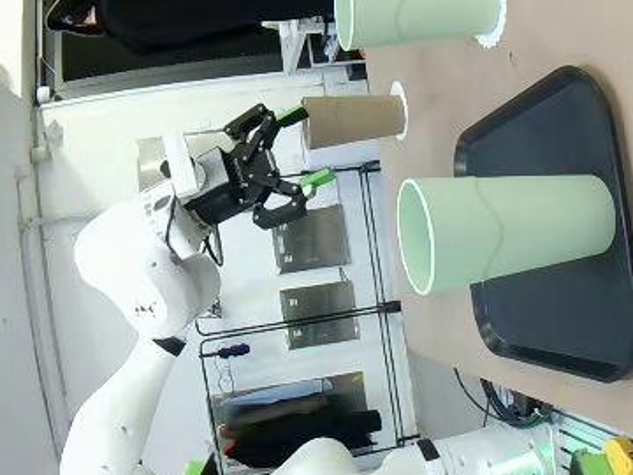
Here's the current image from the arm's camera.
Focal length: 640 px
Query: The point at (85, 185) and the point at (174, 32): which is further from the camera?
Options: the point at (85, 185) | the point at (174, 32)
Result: the point at (85, 185)
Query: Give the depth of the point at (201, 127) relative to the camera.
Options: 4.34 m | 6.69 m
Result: 4.34 m
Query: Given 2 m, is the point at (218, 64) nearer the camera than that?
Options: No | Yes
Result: No
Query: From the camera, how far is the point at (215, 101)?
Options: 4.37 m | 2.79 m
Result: 4.37 m
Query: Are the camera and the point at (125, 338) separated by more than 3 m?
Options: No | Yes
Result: Yes
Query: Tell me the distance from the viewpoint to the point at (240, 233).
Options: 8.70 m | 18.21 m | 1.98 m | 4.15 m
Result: 4.15 m
